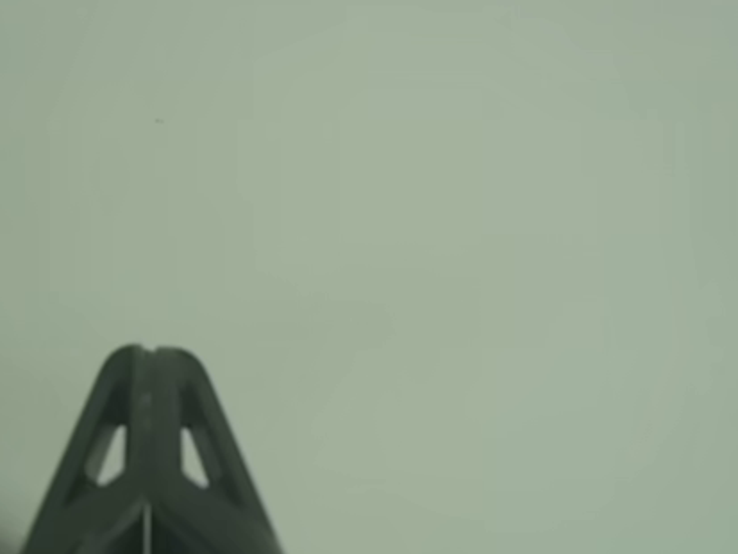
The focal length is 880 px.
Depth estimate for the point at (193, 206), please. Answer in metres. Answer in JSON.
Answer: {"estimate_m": 0.579}
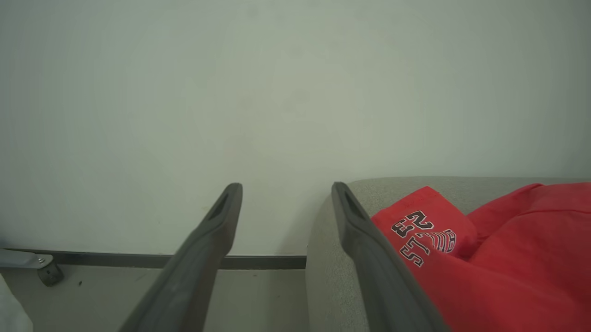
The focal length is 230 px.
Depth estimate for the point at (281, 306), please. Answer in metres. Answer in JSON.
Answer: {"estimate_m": 0.544}
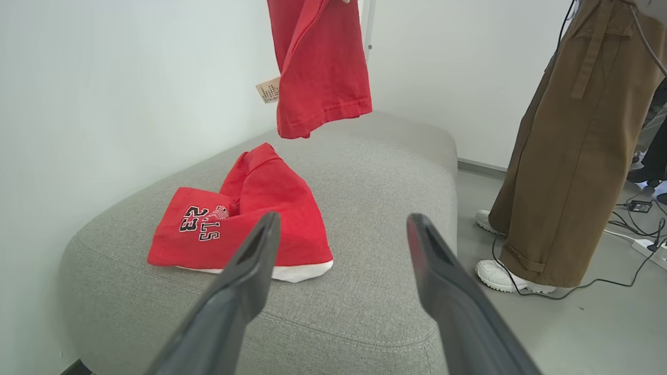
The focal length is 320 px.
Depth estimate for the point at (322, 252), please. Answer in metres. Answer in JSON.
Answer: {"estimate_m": 0.367}
